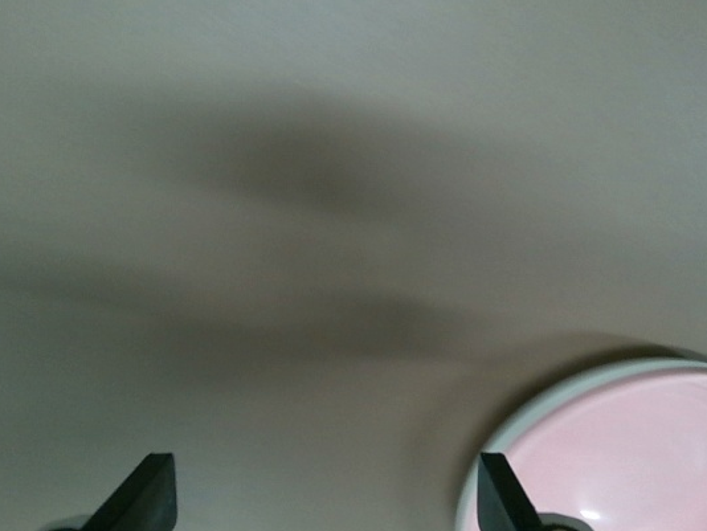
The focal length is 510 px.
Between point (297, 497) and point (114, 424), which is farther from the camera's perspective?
point (297, 497)

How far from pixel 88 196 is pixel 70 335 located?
0.070 metres

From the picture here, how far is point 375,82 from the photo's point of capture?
213mm

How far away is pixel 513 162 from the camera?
9.12 inches

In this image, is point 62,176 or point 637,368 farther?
point 637,368

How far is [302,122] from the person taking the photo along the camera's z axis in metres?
0.217

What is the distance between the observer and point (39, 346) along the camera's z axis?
244 mm

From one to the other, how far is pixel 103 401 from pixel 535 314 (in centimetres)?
22.5

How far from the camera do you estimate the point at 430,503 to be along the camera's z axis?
0.308m

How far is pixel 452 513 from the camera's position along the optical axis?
12.31 inches

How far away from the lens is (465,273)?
0.251 meters

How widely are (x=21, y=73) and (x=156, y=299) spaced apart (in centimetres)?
10.6

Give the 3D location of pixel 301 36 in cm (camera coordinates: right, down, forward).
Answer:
(-2.1, -9.1, 20.4)

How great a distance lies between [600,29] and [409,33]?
81mm

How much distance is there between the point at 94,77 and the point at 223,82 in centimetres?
5.0

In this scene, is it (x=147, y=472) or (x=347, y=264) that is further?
(x=347, y=264)

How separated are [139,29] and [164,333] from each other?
133 mm

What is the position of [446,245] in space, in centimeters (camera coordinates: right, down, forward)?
(4.4, -0.9, 24.4)

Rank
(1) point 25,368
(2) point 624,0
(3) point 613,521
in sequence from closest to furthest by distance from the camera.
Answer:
(2) point 624,0, (1) point 25,368, (3) point 613,521

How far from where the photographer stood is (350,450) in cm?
28.6

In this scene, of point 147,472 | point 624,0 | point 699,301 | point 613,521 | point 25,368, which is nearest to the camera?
point 147,472

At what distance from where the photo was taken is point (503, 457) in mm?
141

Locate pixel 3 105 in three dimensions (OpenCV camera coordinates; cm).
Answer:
(-13.8, -6.3, 20.3)
